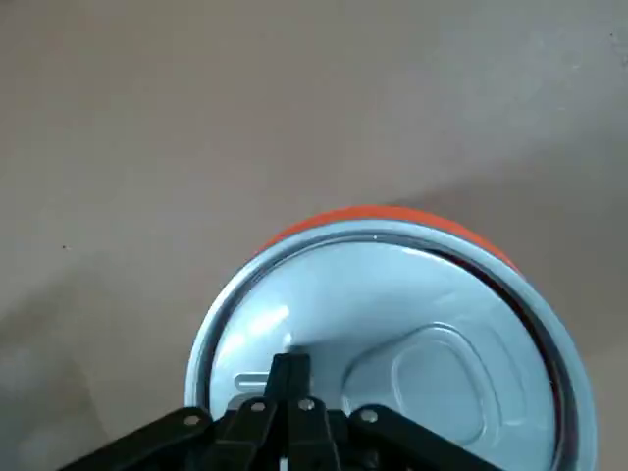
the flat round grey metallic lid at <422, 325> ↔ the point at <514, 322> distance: 33 mm
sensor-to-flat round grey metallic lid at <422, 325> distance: 149 mm
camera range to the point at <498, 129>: 334 mm
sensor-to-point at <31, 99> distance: 422 mm
